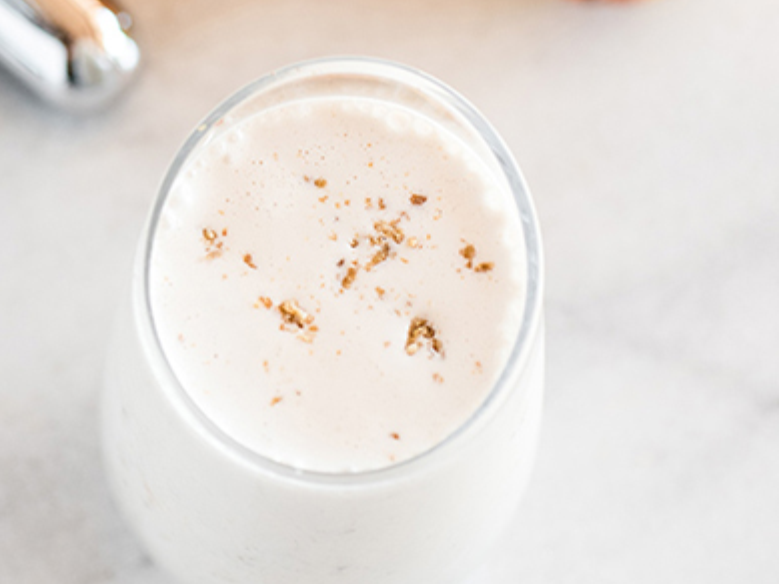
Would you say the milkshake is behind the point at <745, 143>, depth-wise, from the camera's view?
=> Nope.
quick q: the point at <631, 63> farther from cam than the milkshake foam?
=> Yep.
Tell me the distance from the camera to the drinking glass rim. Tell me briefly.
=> That's 0.393 m.
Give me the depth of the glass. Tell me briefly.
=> Looks like 0.385 m.
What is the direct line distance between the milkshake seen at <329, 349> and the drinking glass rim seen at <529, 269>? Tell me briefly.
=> They're about 0.039 m apart.
